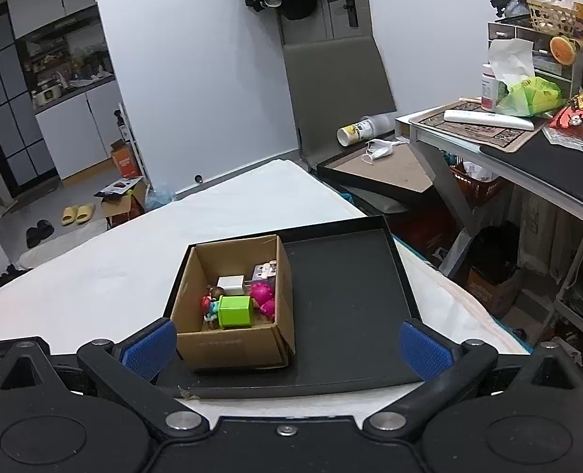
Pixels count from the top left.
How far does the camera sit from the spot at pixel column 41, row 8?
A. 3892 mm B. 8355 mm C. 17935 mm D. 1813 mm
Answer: D
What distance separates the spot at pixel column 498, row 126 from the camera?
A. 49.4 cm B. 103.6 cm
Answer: A
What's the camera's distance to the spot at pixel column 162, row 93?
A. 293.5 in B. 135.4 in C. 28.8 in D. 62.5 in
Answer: D
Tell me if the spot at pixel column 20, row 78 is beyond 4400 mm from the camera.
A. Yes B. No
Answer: B
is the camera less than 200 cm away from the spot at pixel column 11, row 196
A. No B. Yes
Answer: A
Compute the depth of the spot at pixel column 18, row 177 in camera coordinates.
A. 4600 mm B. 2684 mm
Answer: B
